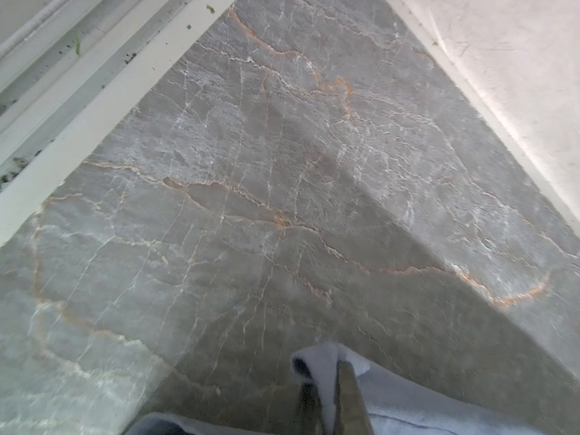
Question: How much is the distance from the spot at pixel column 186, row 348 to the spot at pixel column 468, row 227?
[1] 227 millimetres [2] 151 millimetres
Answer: 1

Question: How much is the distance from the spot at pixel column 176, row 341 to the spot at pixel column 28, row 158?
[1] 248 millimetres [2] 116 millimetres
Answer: 2

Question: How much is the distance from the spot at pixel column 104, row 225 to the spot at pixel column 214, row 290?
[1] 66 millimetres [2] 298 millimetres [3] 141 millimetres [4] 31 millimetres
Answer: 1

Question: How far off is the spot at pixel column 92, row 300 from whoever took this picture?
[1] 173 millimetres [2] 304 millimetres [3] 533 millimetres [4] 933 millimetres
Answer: 1

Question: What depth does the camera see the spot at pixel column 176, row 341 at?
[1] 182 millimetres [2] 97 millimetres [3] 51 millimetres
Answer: 1

